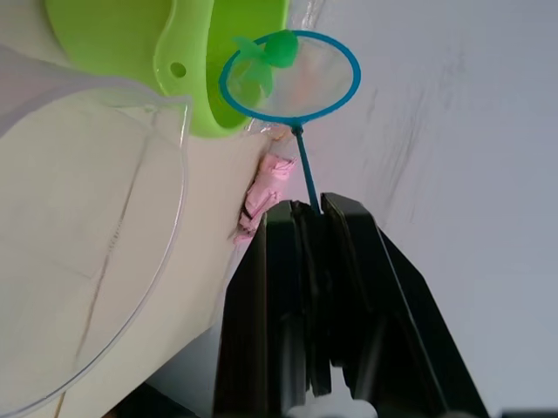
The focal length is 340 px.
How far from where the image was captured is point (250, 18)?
228 millimetres

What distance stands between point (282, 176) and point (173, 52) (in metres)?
0.51

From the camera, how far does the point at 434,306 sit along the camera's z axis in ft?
0.20

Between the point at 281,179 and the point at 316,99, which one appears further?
the point at 281,179

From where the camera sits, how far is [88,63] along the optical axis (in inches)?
7.02

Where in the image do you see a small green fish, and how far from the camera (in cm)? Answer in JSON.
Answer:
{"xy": [277, 48], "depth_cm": 19.1}

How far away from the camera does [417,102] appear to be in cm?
64.5

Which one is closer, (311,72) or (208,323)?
(311,72)

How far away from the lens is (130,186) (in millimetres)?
296

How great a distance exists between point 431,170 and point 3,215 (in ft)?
2.10

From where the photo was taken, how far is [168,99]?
162mm

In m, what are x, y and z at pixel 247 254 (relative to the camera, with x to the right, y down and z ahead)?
(-0.007, 0.010, 0.071)

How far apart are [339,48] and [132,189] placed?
208 mm

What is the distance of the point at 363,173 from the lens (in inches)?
26.18

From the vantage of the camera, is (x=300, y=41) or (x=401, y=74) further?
(x=401, y=74)

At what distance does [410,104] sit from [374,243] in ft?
2.15

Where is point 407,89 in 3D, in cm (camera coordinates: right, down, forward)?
(24.4, -22.4, 64.7)

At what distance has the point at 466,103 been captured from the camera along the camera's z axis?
24.83 inches
